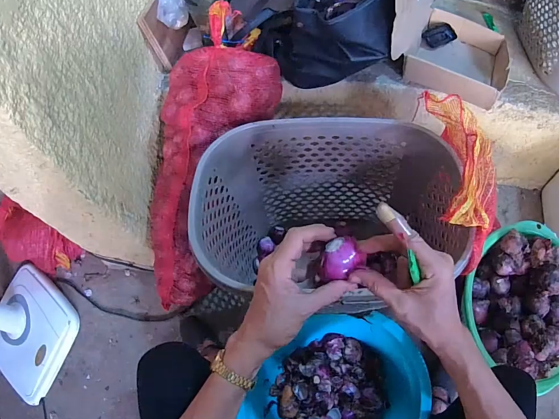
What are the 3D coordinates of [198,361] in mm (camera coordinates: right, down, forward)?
(-113, 201, 440)

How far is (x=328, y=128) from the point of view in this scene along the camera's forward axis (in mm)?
639

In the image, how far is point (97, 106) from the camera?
0.56 meters

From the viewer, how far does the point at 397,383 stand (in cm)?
68.8

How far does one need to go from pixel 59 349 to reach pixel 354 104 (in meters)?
1.04

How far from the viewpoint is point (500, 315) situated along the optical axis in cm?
56.5

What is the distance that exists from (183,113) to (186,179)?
5.07 inches

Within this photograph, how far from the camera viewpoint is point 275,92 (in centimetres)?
69.3

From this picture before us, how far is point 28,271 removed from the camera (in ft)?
3.20

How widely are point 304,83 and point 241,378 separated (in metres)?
0.60

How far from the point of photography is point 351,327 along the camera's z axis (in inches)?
29.28

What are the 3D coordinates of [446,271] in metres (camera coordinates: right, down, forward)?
(0.157, 0.055, 0.307)

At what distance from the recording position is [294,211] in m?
0.89

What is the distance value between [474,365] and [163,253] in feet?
2.11

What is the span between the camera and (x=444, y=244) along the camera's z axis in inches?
23.78

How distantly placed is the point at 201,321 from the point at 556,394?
1.03 m

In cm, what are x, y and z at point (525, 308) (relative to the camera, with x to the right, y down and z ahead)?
(45.4, 16.9, 52.3)

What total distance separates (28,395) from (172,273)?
2.200ft
